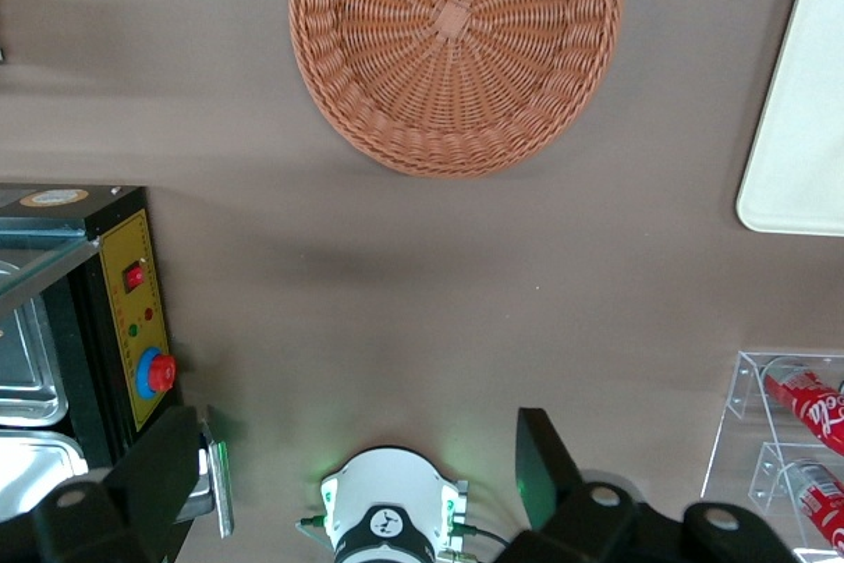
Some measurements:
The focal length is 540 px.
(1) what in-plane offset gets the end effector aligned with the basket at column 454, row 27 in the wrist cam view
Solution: right by 65 millimetres, up by 198 millimetres
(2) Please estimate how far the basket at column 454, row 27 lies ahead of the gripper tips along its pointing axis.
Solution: 396 millimetres
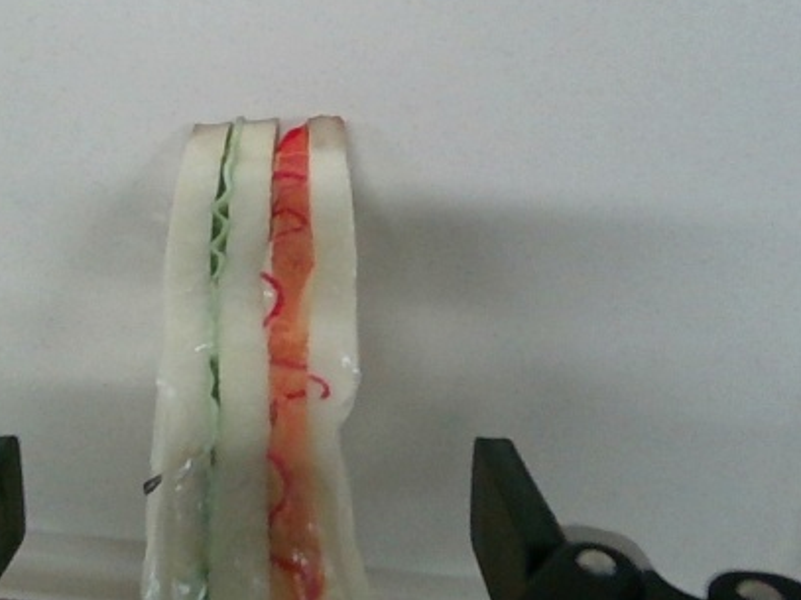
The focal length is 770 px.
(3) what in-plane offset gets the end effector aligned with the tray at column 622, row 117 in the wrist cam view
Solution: right by 110 millimetres, up by 67 millimetres
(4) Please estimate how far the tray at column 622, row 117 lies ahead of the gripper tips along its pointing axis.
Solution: 85 millimetres
